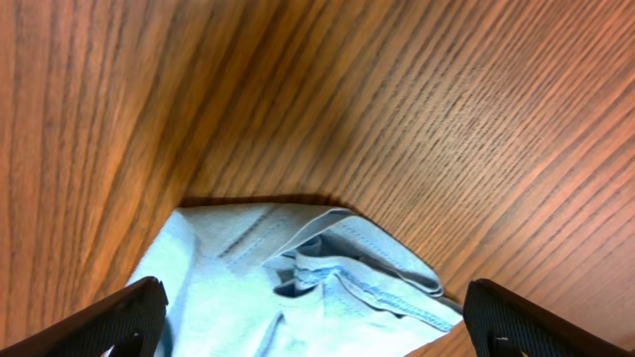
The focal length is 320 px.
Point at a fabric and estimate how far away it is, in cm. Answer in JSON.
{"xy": [294, 283], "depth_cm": 15.2}
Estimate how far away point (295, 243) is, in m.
0.14
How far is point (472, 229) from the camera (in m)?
0.16
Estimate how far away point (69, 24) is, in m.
0.10
